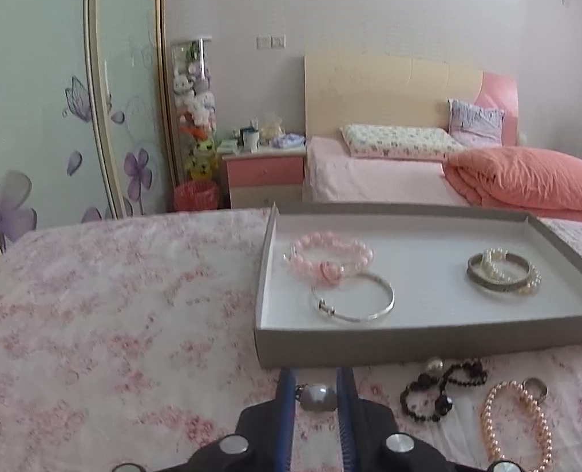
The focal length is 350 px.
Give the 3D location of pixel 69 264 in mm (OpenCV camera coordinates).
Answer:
(-267, 23, 362)

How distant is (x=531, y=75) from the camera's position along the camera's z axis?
1.939 metres

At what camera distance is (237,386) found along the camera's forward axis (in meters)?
0.206

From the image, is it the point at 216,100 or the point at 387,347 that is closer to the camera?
the point at 387,347

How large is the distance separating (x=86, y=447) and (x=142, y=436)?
0.040 meters

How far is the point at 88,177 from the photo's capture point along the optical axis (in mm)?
1261

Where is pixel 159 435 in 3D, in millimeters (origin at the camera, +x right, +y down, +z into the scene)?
(-80, 113, 172)

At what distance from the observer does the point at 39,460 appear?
0.472ft

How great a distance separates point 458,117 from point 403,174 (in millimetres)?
814

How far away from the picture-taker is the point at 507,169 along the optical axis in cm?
107.0

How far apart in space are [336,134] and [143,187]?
117.6cm

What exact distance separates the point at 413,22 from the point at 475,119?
29.31 inches

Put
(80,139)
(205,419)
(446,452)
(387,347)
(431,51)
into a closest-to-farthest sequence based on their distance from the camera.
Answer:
(446,452), (205,419), (387,347), (80,139), (431,51)

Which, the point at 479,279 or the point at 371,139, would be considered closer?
the point at 479,279

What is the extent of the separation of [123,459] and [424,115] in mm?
2310

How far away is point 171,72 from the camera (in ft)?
6.267

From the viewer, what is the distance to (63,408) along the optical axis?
0.602 feet

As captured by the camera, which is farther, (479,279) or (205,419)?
(479,279)

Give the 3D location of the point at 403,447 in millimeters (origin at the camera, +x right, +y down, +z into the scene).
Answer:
(24, 46, 64)

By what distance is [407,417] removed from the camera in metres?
0.177

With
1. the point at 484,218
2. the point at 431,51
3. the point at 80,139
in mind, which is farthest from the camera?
the point at 431,51

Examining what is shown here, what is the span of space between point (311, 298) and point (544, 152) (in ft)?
4.730

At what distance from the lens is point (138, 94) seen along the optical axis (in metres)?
1.670
